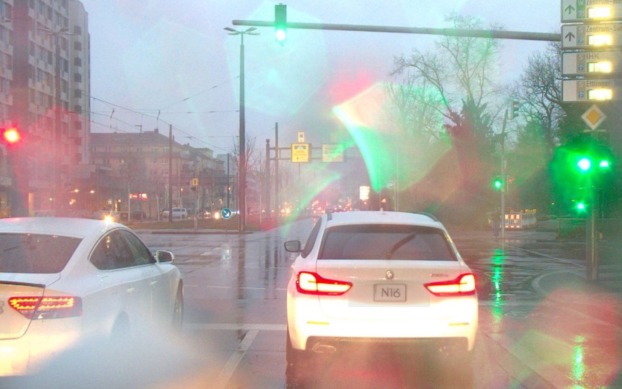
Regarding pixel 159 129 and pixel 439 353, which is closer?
pixel 439 353

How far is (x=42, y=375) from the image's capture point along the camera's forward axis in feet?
16.8

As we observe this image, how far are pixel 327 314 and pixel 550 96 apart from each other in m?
11.6

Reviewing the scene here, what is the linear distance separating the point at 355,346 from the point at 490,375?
1163 mm

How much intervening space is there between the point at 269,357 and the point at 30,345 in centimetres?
192

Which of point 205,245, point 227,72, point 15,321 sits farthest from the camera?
point 227,72

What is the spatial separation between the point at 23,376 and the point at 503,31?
13744mm

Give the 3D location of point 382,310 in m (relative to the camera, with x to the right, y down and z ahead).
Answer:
(0.61, 0.95, 6.40)

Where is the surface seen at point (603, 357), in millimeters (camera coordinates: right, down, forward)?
(3068, 1634, 7726)

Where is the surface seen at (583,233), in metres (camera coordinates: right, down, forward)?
(13.61, 1.87, 36.85)

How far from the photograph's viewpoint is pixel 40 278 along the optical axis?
17.4ft

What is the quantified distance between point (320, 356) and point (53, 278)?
2.22m

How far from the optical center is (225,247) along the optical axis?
44927 millimetres

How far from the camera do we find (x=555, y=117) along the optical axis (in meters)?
16.3

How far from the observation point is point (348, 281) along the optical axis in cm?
641

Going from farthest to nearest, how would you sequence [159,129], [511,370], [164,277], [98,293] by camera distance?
[159,129]
[164,277]
[511,370]
[98,293]

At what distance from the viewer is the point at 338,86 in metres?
68.9

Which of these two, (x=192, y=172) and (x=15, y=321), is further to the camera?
(x=192, y=172)

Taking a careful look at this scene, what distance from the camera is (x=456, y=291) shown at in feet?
21.0

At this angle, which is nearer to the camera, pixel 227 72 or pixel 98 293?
pixel 98 293

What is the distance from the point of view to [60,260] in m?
5.34

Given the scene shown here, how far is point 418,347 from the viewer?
20.9ft

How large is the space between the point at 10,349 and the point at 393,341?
9.75 feet
